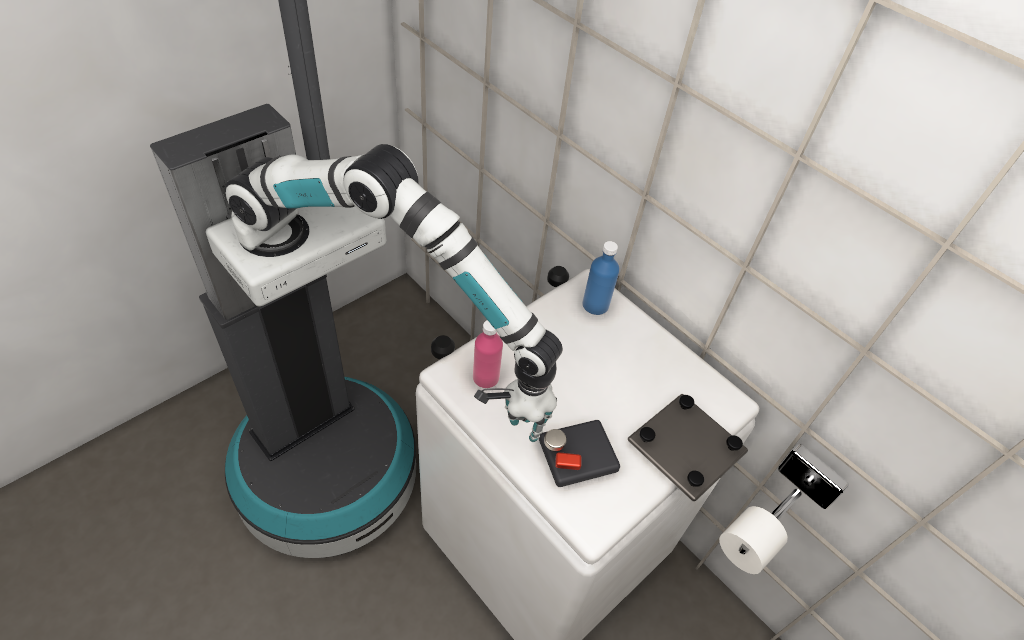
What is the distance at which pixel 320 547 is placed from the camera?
6.967ft

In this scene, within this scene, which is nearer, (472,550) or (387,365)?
(472,550)

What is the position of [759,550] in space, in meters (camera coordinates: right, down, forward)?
(0.540, 0.503, 1.503)

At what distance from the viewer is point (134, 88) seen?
1.793m

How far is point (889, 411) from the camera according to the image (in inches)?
57.48

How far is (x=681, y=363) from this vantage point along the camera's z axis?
172.9cm

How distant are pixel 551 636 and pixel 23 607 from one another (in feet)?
5.256

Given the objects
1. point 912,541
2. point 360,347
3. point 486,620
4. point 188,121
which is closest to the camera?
point 912,541

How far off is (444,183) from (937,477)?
67.54 inches

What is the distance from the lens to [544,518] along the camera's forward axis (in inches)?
58.19

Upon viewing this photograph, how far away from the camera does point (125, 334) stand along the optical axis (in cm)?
226.1

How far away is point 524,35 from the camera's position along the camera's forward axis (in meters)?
1.765

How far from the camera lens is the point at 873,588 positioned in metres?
1.703

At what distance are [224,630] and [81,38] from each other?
1675 mm

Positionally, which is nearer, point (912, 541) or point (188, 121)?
point (912, 541)

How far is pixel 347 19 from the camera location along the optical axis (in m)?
2.089

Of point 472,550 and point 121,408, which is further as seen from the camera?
point 121,408

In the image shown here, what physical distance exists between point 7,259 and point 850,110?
6.767ft

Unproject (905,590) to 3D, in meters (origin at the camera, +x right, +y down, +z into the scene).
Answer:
(0.957, 0.658, 1.673)

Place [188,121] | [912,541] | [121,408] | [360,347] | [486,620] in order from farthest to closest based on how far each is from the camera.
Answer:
[360,347] → [121,408] → [486,620] → [188,121] → [912,541]

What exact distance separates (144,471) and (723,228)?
2.071 m

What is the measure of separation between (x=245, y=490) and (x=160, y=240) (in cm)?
81.4

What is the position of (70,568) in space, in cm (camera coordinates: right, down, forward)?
(-138.5, 78.0, 216.0)
